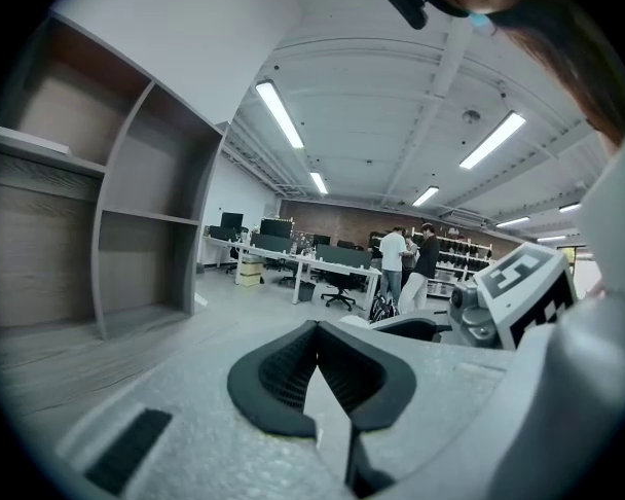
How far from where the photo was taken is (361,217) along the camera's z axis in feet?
14.910

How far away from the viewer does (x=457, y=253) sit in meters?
3.803

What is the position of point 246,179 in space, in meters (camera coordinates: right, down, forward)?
(-1.863, -1.960, 3.930)

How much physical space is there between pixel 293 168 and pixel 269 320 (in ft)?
11.887

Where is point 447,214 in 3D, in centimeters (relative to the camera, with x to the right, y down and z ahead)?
(424.3, -109.2, 386.3)

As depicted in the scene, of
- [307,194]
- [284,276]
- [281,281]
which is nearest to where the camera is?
[281,281]

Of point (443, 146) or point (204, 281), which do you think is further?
point (204, 281)

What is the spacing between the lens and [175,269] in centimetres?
40.1

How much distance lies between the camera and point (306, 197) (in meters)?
4.863

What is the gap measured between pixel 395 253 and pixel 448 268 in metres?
3.128

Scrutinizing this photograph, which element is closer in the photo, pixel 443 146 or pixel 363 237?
pixel 443 146

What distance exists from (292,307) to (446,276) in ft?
15.525

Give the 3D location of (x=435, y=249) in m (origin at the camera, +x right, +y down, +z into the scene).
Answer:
(1.936, 0.004, 2.063)

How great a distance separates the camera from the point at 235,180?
363.0 centimetres

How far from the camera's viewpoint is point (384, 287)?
9.131 ft

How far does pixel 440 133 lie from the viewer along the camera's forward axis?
1.529 m

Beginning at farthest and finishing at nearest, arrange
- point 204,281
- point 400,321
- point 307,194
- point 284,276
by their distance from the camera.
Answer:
point 307,194, point 284,276, point 204,281, point 400,321

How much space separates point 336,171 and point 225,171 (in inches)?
108.37

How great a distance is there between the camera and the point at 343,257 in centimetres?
226.6

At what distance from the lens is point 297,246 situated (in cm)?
263.8

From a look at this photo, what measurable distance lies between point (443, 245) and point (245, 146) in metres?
6.106

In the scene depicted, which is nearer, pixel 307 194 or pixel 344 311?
pixel 344 311

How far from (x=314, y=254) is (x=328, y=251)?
357 mm
